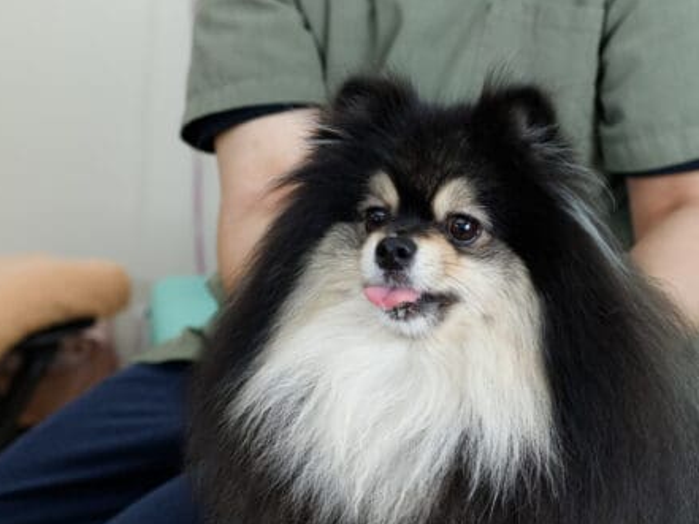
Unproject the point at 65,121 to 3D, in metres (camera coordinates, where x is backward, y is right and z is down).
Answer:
(-3.19, -0.74, -0.37)

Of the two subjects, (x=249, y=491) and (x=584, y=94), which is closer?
(x=249, y=491)

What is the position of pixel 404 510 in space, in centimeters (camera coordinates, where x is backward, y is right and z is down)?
(-102, 5, 21)

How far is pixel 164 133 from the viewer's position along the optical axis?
3.18 m

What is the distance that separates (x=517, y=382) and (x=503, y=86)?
0.85 feet

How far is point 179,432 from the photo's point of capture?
4.94 ft

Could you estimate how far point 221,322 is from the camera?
117cm

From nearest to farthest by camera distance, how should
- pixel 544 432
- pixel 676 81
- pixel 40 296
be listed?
pixel 544 432 → pixel 676 81 → pixel 40 296

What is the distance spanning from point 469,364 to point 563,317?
9 cm

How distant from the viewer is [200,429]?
1.13 m

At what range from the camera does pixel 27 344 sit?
2689 mm

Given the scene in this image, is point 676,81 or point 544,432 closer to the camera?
point 544,432

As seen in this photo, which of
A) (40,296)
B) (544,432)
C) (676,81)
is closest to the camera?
(544,432)

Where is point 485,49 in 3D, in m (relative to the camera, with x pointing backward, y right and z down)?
(-1.49, 0.16, -0.26)

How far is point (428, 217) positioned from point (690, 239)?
453 millimetres

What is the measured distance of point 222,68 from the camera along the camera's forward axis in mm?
1540

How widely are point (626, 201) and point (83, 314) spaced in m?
1.55

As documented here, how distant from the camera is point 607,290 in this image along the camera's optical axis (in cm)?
100

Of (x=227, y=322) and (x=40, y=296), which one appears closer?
(x=227, y=322)

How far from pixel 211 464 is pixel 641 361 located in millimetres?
394

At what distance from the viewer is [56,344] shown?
9.12 feet

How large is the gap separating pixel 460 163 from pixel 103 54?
2276 millimetres

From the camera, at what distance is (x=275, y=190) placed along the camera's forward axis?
118 cm
